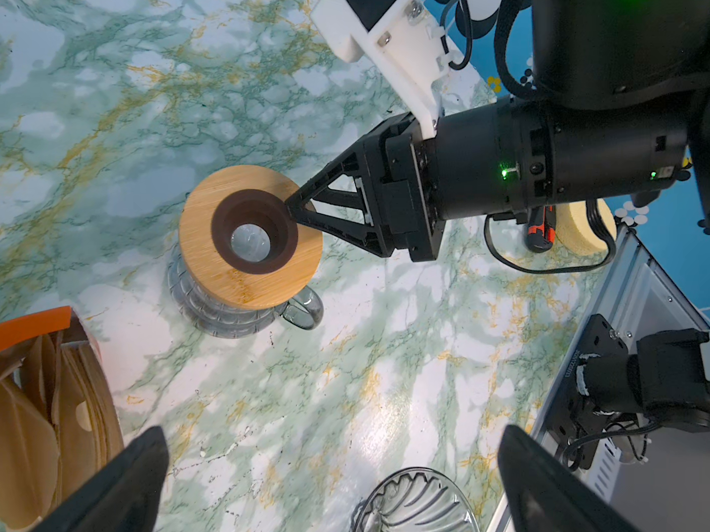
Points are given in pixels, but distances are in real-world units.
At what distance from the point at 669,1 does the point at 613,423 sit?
0.491 m

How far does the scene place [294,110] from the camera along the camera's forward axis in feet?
1.336

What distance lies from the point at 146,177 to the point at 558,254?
0.565 meters

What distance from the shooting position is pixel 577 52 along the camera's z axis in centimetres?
12.7

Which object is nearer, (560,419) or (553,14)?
(553,14)

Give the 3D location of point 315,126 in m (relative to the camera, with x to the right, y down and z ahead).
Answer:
(-0.050, -0.164, 0.414)

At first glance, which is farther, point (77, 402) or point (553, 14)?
point (77, 402)

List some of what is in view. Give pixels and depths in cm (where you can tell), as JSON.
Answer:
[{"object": "orange-tagged packet", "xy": [19, 418], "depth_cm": 16.2}, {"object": "wooden ring", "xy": [245, 287]}, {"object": "glass jug", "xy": [192, 302]}]

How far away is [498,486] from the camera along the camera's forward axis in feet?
1.281

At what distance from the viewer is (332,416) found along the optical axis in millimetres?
332

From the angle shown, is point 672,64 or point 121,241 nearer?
point 672,64

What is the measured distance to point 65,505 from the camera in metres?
0.063

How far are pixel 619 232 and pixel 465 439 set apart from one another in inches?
19.17

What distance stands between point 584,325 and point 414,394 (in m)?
0.308

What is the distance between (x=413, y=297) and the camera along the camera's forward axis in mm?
409

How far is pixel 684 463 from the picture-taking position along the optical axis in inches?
20.49

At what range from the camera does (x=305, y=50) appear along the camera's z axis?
44.2cm

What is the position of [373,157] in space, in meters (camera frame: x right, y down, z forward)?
(0.009, -0.054, 0.176)
